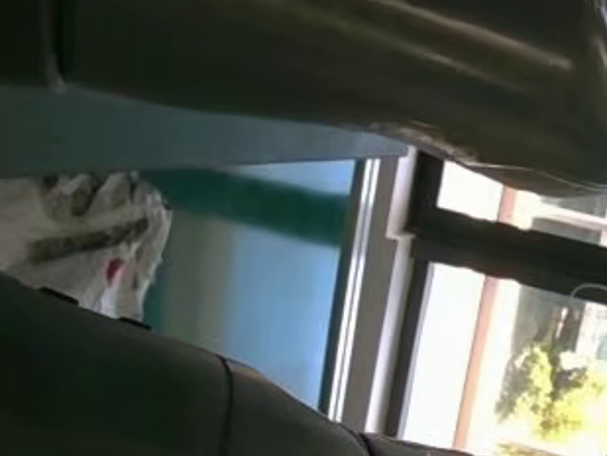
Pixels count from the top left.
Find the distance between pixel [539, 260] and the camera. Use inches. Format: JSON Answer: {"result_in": 83}
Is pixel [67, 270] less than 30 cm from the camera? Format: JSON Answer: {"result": false}
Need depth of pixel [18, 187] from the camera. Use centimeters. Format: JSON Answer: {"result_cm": 47}
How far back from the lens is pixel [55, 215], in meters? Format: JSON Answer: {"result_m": 0.49}
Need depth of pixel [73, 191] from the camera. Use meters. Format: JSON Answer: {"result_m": 0.50}
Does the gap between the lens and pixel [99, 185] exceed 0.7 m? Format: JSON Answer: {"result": false}
